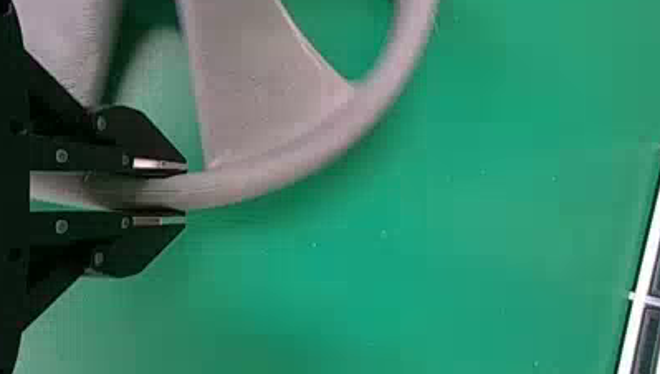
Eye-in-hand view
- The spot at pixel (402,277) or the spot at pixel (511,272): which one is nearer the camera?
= spot at pixel (402,277)
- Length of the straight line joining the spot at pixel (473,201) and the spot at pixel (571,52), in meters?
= 0.179
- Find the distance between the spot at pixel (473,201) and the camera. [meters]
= 0.280
